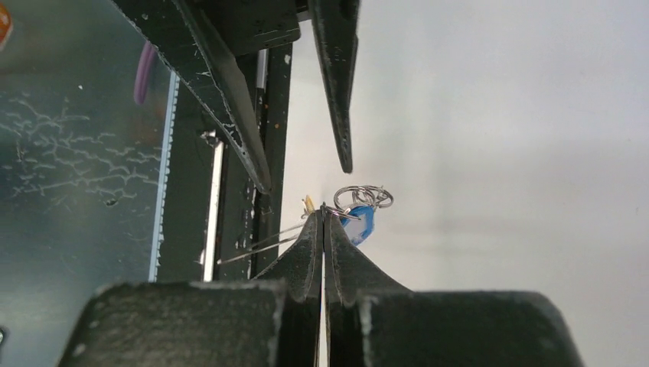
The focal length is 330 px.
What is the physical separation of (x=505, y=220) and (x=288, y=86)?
368 mm

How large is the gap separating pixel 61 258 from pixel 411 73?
0.537m

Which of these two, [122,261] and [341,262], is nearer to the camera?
[341,262]

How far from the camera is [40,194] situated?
1.389ft

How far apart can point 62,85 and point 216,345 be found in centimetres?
56.0

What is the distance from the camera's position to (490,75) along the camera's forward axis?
49.9 cm

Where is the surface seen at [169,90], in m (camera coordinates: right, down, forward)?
(-0.218, -0.129, 0.454)

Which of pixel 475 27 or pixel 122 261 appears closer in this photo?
pixel 122 261

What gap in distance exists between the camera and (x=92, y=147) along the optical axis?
435 mm

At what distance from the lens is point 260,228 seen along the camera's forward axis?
449mm

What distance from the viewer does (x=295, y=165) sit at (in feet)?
1.511

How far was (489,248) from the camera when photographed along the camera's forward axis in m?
0.465

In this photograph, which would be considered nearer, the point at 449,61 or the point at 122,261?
the point at 122,261

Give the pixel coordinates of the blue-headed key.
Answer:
(360, 223)

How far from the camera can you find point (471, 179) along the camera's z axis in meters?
0.476

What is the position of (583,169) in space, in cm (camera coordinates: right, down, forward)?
(38.5, -2.1, 49.1)

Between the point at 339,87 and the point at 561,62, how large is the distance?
537 mm

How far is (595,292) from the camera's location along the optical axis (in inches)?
18.47
